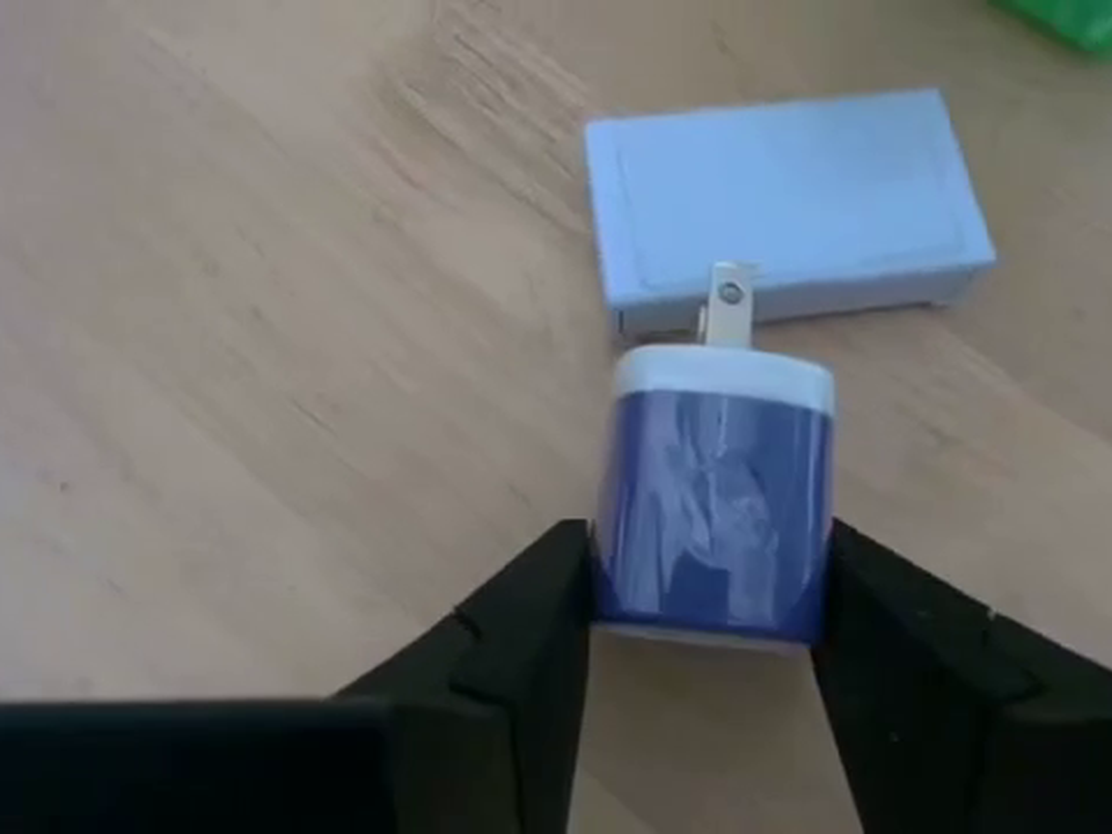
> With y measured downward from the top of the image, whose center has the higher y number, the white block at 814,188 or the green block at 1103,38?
the white block
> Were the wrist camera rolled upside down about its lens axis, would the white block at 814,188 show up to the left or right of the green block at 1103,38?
right
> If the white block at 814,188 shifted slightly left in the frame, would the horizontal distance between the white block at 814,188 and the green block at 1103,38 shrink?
no
